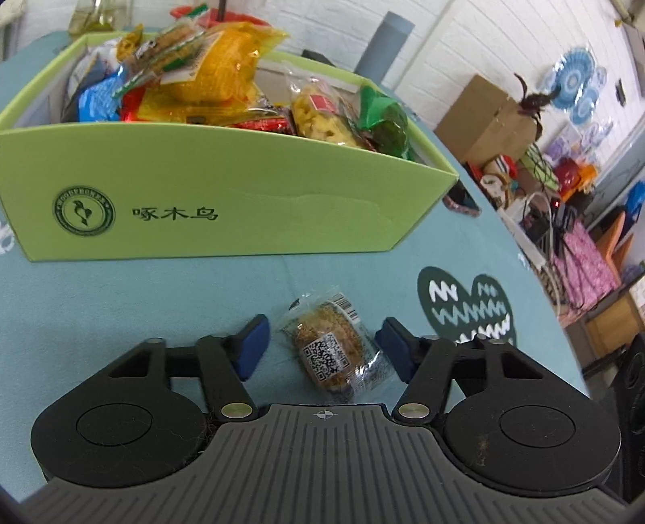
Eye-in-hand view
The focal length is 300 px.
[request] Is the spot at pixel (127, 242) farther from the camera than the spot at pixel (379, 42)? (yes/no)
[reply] no
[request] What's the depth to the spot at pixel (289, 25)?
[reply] 0.505 m
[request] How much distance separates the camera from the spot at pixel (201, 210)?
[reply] 0.145 m
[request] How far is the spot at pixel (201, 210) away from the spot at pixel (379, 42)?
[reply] 0.509 m
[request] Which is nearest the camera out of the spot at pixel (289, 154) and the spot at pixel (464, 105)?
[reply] the spot at pixel (289, 154)
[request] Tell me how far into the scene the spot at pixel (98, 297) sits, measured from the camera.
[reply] 0.130 m
